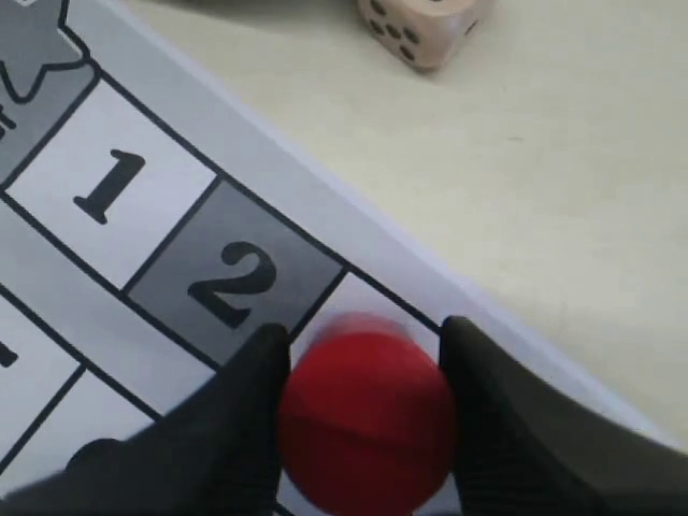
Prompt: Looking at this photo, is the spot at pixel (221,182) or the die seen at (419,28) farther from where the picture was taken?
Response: The spot at pixel (221,182).

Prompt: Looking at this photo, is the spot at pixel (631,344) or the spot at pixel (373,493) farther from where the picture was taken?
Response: The spot at pixel (631,344).

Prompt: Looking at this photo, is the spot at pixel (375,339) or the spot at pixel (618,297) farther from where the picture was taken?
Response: The spot at pixel (618,297).

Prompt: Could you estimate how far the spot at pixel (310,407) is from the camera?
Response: Roughly 0.095 m.

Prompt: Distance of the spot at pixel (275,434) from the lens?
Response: Roughly 0.097 m.

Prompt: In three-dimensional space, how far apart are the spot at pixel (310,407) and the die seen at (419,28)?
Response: Roughly 0.096 m.

